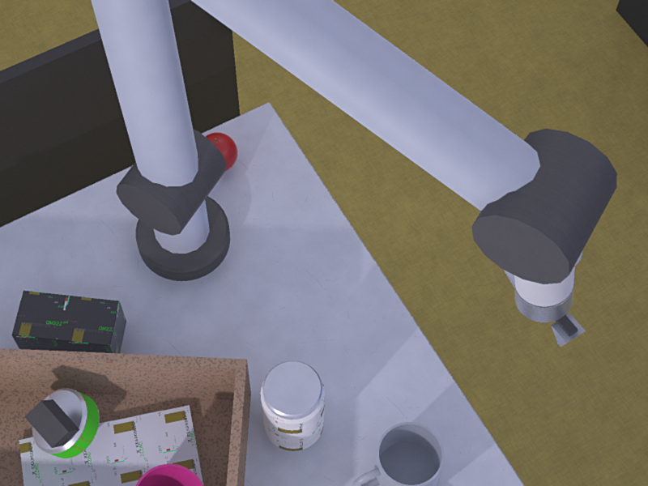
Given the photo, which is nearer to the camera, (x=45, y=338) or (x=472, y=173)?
(x=472, y=173)

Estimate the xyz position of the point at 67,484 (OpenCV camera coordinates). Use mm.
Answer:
(-329, 310, 1523)

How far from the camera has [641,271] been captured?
2.716 metres

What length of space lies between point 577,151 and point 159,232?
0.699 metres

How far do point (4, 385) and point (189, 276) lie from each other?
0.945ft

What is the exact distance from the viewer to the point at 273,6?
107.3 centimetres

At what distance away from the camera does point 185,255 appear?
5.441 feet

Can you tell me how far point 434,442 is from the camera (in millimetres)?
1512

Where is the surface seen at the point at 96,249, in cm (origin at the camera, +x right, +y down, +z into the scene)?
(-32.5, 0.9, 170.1)

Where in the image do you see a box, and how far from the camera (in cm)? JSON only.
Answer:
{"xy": [69, 323], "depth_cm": 157.1}

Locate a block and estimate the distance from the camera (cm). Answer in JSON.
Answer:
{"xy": [52, 423], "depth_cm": 144.7}

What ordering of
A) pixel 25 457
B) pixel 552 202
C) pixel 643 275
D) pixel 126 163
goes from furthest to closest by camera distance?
pixel 643 275, pixel 126 163, pixel 25 457, pixel 552 202

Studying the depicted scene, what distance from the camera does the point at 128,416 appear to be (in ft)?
5.188

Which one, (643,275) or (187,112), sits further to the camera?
(643,275)

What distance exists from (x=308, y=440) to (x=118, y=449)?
24.7 cm

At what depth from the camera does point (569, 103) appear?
9.616 ft

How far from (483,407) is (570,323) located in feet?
4.368

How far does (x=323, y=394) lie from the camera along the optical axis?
4.859ft

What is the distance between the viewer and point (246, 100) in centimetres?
292.6
